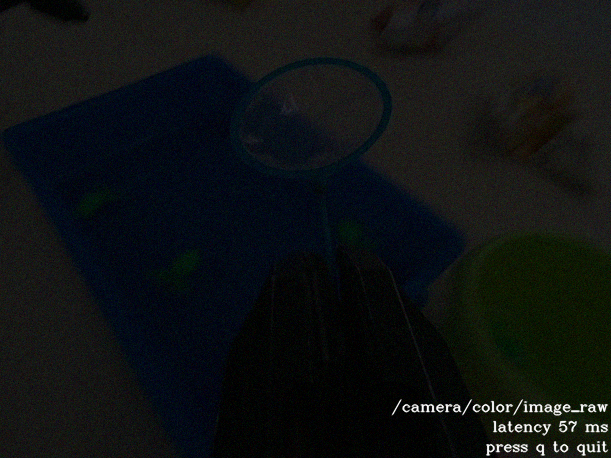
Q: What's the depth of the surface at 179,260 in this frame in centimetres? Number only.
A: 27.6
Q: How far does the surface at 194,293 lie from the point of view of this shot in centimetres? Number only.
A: 26.4
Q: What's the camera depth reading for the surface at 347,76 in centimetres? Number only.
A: 18.7
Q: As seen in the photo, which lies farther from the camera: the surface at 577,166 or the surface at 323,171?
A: surface at 577,166
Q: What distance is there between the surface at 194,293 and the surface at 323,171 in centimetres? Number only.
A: 14.6
